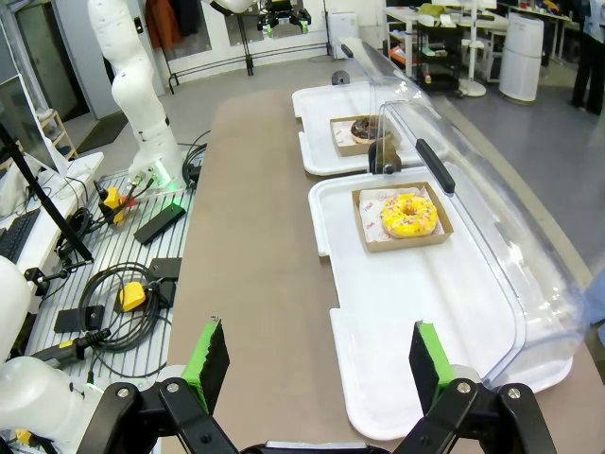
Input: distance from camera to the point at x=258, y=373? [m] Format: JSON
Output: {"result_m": 0.416}
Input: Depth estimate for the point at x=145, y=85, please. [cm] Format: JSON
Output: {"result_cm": 78.2}
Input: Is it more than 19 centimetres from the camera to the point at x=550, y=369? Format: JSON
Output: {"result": true}
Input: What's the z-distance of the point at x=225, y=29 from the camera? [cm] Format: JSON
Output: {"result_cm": 337.9}
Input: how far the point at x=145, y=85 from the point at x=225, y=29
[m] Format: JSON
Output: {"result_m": 3.290}
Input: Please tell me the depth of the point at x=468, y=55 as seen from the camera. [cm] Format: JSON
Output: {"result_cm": 275.0}
